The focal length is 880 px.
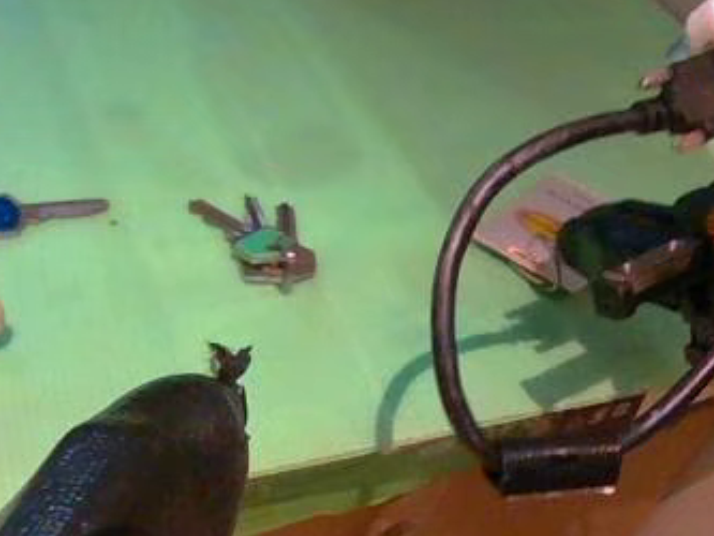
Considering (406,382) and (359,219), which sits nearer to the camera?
(406,382)

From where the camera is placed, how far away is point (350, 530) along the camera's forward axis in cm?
41.8

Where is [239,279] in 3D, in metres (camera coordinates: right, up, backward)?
(-0.041, -0.005, -0.315)

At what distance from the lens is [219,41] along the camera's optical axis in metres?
0.442

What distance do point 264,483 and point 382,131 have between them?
0.642 feet

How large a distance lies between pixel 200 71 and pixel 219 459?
34.8 cm

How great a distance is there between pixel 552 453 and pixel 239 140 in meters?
0.230

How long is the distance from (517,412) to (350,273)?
0.273ft

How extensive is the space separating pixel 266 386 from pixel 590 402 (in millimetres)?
113

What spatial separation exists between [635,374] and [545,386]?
40 mm

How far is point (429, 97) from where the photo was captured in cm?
43.7

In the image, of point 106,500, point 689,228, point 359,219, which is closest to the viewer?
point 106,500

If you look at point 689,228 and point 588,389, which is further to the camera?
point 588,389

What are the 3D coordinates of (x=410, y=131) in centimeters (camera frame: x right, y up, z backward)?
(2.6, 6.2, -40.9)

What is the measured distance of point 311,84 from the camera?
42.7cm

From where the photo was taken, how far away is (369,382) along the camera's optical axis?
11.39 inches

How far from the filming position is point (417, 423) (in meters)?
0.280

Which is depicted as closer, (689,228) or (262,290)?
(689,228)

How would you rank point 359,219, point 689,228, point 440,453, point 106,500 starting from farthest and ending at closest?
1. point 359,219
2. point 440,453
3. point 689,228
4. point 106,500

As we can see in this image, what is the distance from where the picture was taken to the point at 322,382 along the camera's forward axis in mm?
286

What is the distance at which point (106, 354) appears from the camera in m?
0.279

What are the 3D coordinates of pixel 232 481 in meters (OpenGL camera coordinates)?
(-0.013, -0.024, -0.096)

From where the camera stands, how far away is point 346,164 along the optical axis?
38.1 cm
